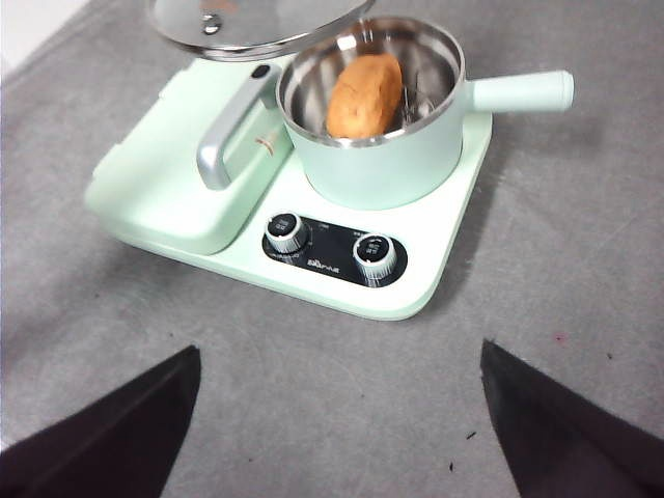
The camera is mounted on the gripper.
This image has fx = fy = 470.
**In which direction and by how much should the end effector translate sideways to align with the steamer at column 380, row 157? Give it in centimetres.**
right: 3

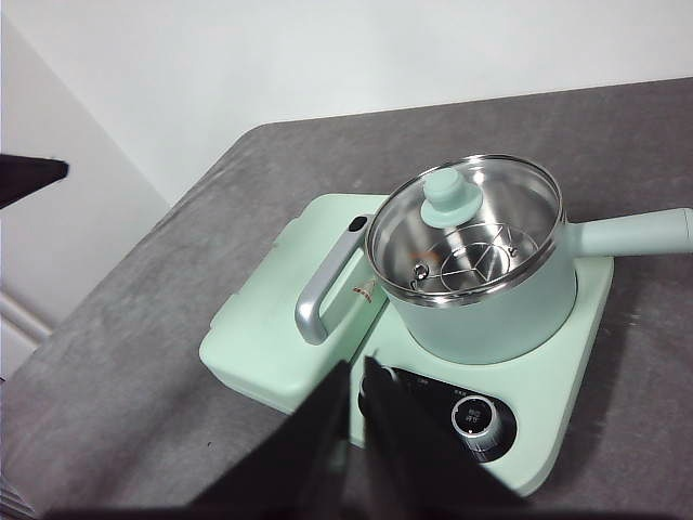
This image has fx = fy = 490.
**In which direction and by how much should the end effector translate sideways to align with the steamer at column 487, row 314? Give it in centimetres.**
right: 9

